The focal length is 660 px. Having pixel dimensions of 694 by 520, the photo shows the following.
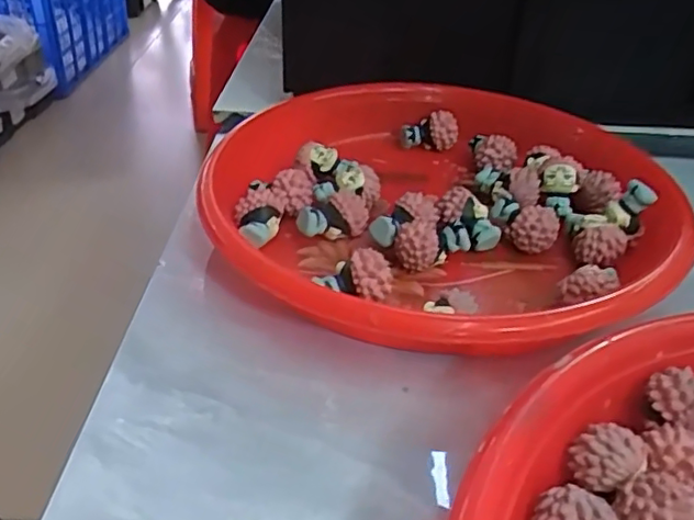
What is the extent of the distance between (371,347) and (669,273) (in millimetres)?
103

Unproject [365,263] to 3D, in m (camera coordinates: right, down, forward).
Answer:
(0.006, 0.001, 0.235)

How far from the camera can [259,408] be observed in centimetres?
20.8

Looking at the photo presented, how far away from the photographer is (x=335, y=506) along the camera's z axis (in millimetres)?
180

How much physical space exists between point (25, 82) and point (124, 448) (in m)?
2.463

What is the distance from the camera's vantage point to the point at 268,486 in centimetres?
18.3

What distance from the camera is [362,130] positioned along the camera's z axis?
35.3cm

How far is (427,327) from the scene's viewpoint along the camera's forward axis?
20.4 centimetres

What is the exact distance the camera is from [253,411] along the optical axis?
20.7 centimetres

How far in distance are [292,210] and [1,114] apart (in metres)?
2.127

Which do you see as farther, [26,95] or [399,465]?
[26,95]

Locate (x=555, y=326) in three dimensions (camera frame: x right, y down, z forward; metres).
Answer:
(0.063, 0.020, 0.203)

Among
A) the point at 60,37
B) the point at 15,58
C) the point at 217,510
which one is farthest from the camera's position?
the point at 60,37

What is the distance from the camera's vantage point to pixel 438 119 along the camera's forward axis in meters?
0.344

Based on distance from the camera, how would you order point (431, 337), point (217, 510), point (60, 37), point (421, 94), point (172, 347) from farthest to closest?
point (60, 37) > point (421, 94) > point (172, 347) > point (431, 337) > point (217, 510)

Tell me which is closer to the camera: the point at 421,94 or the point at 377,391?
the point at 377,391

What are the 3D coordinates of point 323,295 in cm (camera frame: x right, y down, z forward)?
(-0.8, 1.2, 21.4)

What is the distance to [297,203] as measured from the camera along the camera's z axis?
28.5 cm

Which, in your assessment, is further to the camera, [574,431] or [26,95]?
[26,95]

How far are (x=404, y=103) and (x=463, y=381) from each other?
0.600 ft

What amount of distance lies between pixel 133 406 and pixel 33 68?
2.499 metres

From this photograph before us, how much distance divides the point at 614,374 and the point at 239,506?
114 mm

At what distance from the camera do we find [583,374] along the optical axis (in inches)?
7.53
